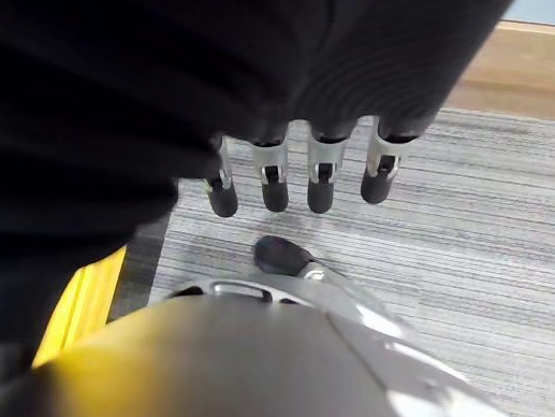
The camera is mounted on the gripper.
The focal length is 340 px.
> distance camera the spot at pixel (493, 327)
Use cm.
approximately 53.2cm
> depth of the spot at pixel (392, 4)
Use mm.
approximately 63mm
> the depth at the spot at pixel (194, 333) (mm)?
approximately 133mm
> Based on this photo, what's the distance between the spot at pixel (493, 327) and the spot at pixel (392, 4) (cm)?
approximately 61.0cm
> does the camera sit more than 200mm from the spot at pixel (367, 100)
no
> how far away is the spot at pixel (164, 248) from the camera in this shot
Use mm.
approximately 621mm
